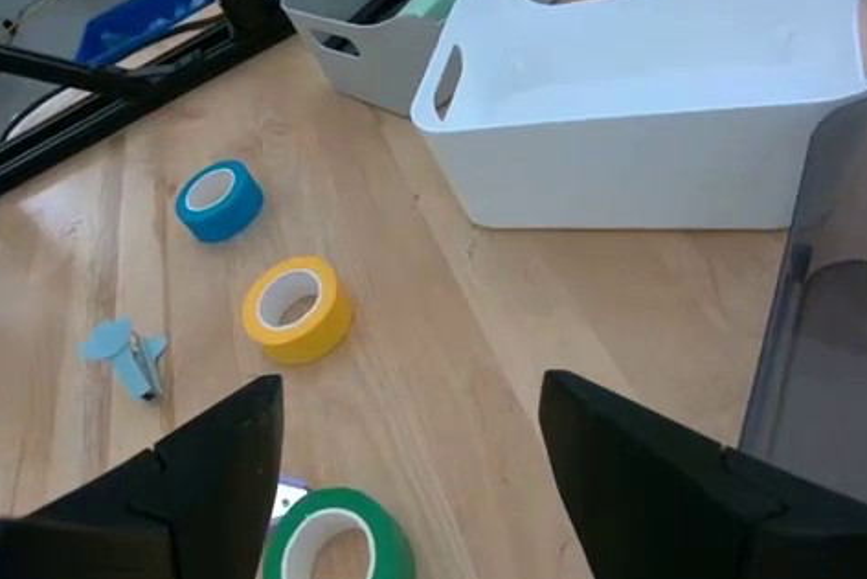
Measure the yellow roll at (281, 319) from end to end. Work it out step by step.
Real span ≈ 5.9 cm
Endpoints: (250, 337), (340, 288)
Span in the image = √((340 − 250)² + (337 − 288)²) = 102 px
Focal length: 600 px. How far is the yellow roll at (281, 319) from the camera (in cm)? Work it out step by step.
Depth = focal length × real span ÷ span in the image = 600 × 5.9 ÷ 102 = 34.7 cm
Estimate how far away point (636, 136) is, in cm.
25.5
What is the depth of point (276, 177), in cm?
46.4
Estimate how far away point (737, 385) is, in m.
0.246
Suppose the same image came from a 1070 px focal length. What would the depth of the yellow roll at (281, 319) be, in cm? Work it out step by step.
Depth = focal length × real span ÷ span in the image = 1070 × 5.9 ÷ 102 = 61.9 cm
